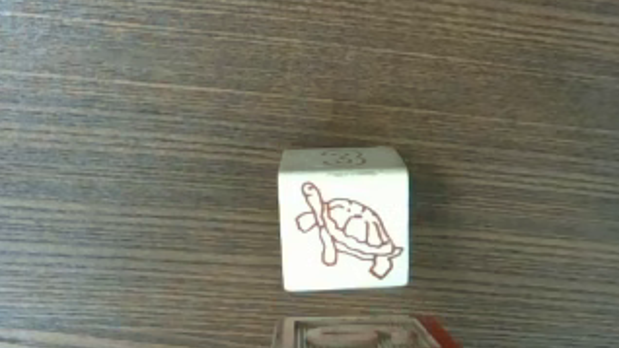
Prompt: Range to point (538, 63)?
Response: 0.167 metres

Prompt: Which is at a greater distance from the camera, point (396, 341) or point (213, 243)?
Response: point (213, 243)

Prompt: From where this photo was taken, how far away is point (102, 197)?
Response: 0.178 metres

